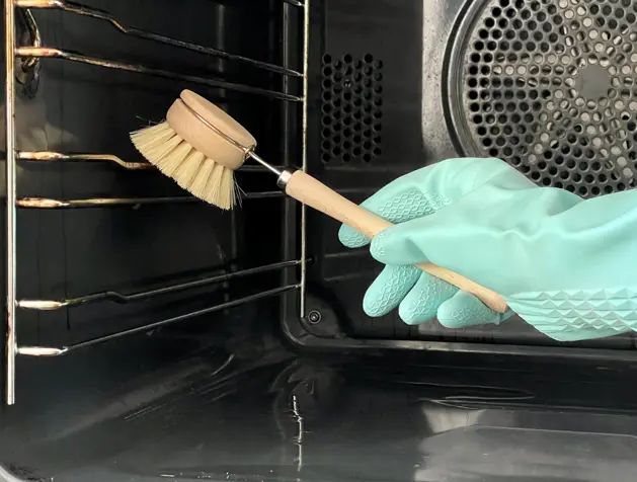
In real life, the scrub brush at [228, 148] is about two hundred twenty-four millimetres long.
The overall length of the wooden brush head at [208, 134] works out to forty-nine millimetres.
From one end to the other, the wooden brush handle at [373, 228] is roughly one hundred thirty-five millimetres.
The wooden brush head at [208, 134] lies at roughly six hundred thirty-nine millimetres from the camera.
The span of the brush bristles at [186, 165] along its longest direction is sixty-eight millimetres.
